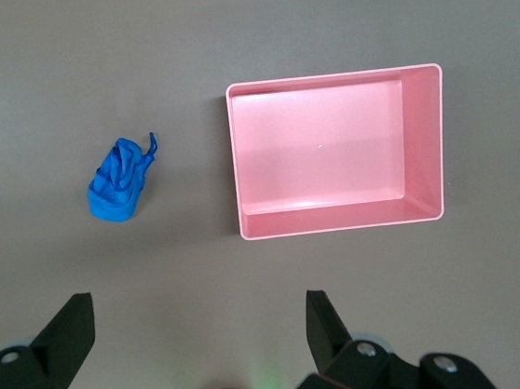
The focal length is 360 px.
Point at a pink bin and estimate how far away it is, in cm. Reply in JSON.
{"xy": [336, 152], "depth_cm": 64.1}
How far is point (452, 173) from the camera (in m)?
0.653
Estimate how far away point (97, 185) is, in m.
0.624
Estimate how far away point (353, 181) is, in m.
0.651
